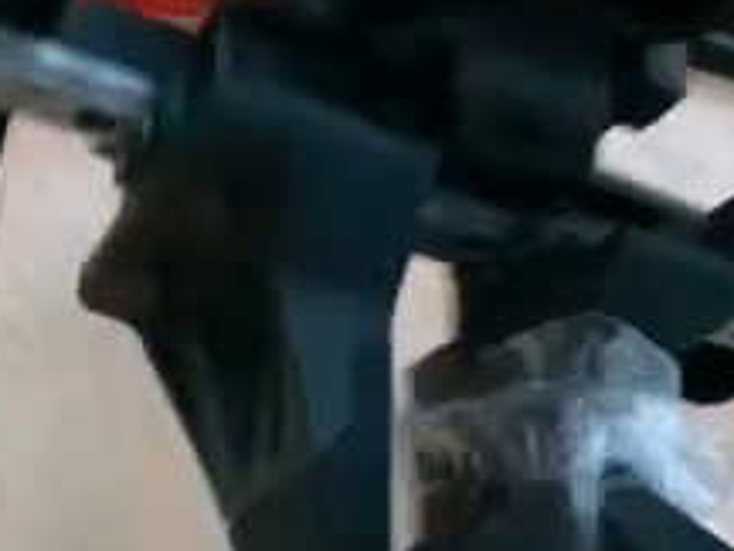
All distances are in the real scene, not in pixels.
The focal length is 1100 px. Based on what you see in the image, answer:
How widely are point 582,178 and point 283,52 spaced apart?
0.163ft

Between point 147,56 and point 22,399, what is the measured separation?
0.145 metres

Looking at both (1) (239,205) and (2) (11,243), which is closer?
(1) (239,205)

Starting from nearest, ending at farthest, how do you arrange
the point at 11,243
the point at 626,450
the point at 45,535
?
the point at 626,450
the point at 45,535
the point at 11,243

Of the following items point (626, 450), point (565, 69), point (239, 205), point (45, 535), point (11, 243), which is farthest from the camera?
point (11, 243)

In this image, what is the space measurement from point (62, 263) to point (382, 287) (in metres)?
0.197

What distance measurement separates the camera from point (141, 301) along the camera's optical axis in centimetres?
16.1

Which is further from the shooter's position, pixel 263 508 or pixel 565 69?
pixel 565 69

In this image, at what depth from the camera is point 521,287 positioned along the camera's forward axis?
0.170 m

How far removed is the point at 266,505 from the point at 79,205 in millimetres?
224

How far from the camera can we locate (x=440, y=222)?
6.51 inches

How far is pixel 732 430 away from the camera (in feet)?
1.193

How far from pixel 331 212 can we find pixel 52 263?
0.653 feet

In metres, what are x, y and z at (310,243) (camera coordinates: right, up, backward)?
(-0.006, 0.004, -0.135)

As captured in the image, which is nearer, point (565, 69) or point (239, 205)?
point (239, 205)

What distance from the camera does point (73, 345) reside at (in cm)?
29.1

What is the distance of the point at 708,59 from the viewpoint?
2.216 ft

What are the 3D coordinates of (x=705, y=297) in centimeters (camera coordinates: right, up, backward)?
(4.9, -0.3, -15.7)

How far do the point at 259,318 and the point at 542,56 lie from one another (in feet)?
0.184

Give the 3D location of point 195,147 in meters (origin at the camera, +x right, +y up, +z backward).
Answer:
(-0.020, 0.015, -0.134)

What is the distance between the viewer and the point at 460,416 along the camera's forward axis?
0.140m

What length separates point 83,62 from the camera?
5.67 inches

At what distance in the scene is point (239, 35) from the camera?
0.141 m
